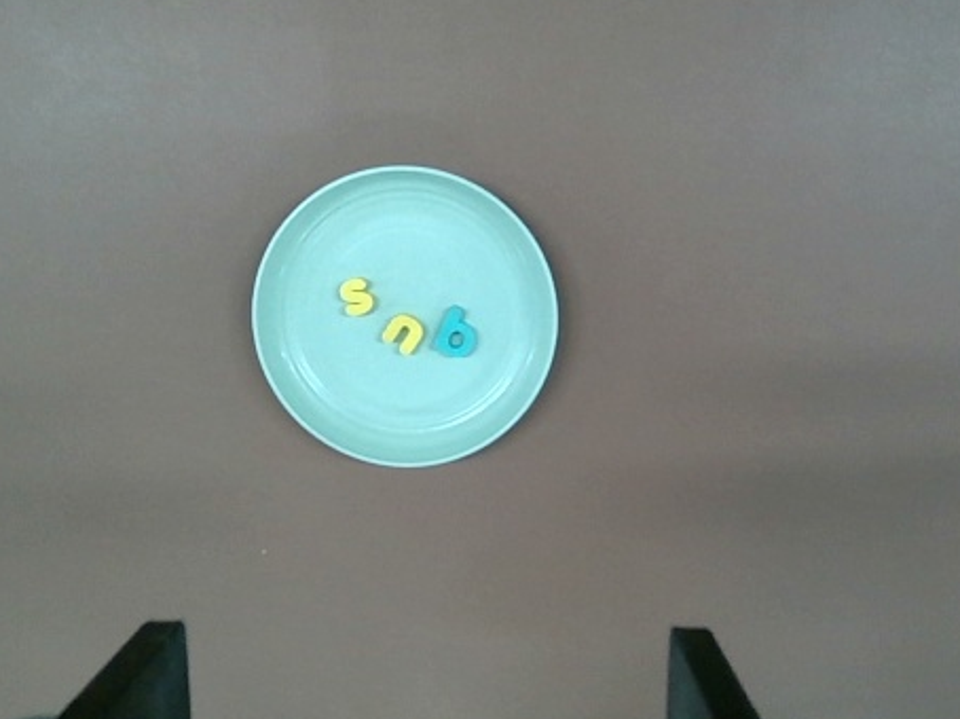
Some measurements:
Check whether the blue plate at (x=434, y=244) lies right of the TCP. No
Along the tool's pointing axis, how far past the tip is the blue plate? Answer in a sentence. Only counting the approach direction, the blue plate is forward of the fingertip plane by 0.392 metres.
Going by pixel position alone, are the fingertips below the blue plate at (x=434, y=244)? Yes.
